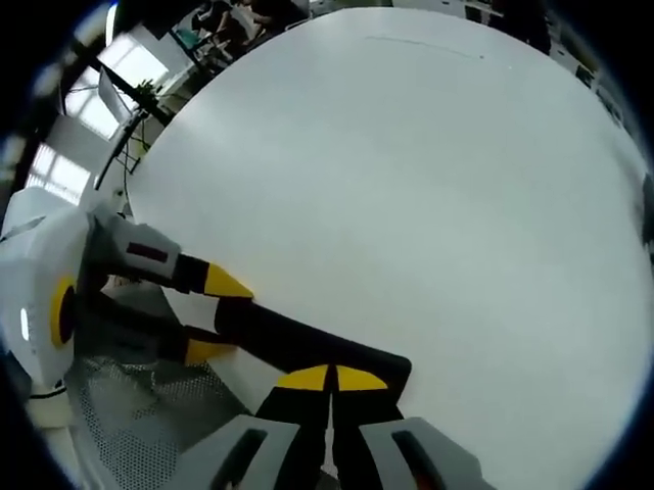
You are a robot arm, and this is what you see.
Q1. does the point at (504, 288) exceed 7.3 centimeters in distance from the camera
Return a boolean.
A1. true

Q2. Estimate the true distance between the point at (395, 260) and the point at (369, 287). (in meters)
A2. I'd say 0.025 meters.

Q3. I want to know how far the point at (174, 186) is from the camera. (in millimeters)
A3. I'd estimate 257 millimeters.

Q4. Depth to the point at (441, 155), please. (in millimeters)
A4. It's roughly 149 millimeters from the lens.

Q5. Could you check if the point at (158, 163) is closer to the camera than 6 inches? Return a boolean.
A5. false

